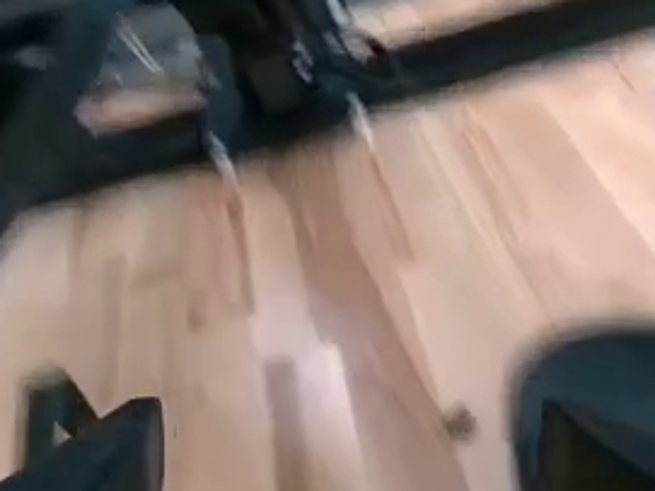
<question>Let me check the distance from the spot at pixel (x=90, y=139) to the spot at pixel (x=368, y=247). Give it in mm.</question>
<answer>277 millimetres.</answer>
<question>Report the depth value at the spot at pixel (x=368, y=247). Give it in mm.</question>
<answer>491 millimetres.</answer>
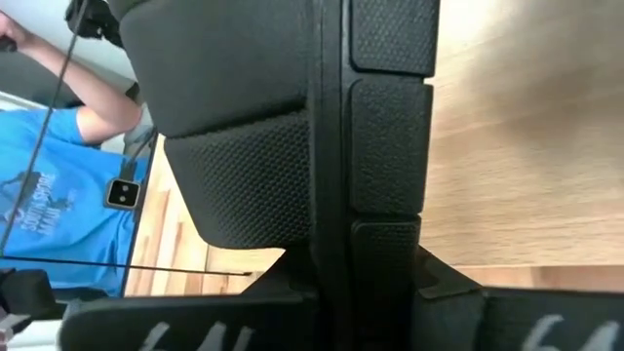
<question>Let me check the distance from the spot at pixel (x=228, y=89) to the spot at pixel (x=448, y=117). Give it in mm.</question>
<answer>142 millimetres.</answer>
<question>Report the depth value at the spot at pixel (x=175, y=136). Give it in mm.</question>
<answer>70 millimetres.</answer>
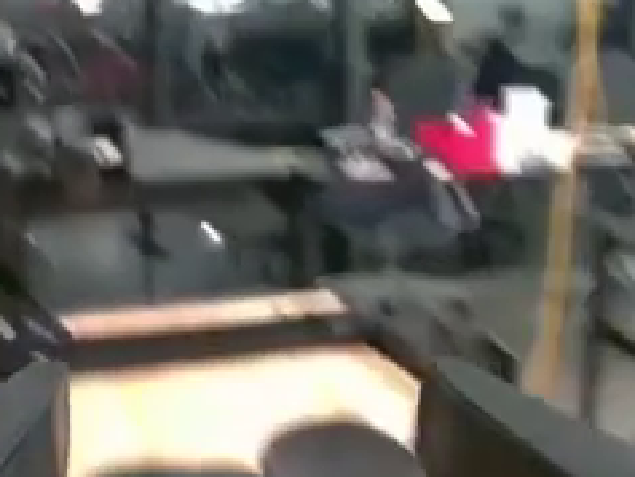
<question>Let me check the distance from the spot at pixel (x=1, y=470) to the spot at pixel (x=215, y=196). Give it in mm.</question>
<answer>1082 millimetres.</answer>
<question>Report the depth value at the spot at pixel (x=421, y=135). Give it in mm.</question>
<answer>2900 millimetres.</answer>
